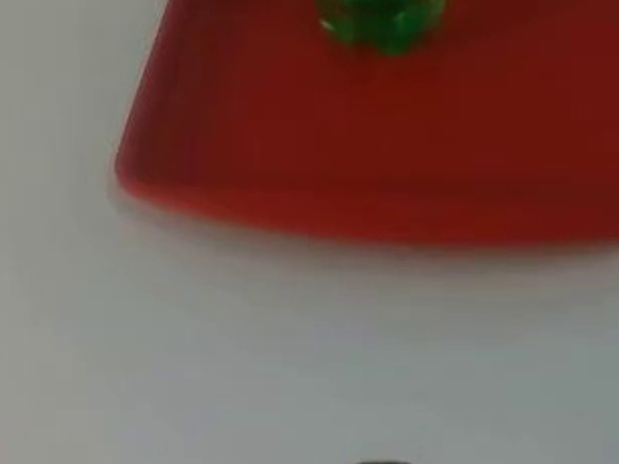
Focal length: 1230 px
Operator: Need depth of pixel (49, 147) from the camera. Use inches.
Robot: approx. 21.9in
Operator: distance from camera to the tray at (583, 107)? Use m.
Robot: approx. 0.538m
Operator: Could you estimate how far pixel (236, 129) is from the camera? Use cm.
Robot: approx. 54.8cm
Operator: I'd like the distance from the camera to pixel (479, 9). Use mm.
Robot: approx. 586mm
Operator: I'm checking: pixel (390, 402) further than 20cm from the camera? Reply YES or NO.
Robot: YES
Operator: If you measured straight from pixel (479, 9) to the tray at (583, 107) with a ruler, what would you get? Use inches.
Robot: approx. 3.2in
